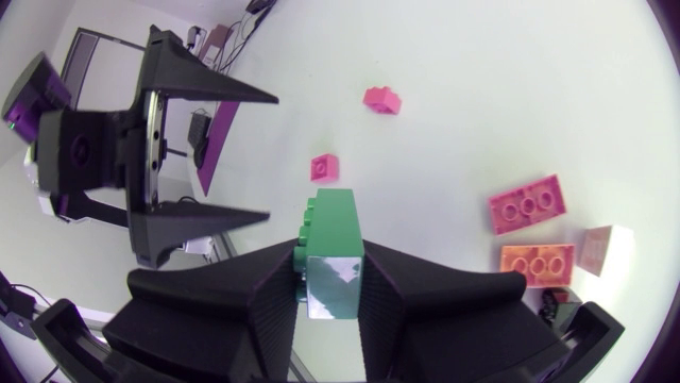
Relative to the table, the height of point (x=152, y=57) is 24.1 centimetres.
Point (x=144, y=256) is 21.2 centimetres above the table.
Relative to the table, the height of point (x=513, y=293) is 15.0 centimetres.
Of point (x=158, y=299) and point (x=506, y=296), point (x=506, y=296) is lower.
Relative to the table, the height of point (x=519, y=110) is 0.0 centimetres.
